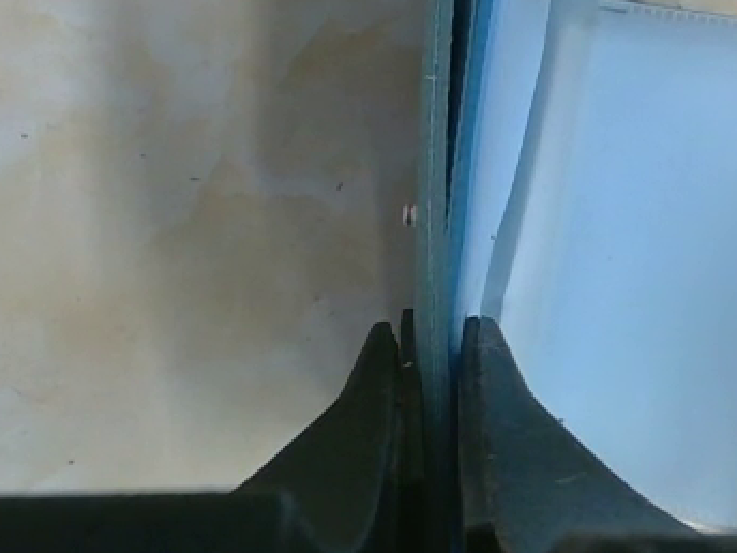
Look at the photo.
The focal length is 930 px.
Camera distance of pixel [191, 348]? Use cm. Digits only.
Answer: 17.2
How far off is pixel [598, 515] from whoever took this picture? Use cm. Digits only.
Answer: 7.5
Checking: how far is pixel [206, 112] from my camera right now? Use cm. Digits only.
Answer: 16.5
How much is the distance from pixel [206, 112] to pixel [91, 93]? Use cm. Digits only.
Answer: 2.0
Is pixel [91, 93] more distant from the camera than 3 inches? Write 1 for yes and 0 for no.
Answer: 1
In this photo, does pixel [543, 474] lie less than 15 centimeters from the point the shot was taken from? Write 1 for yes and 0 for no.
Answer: 1
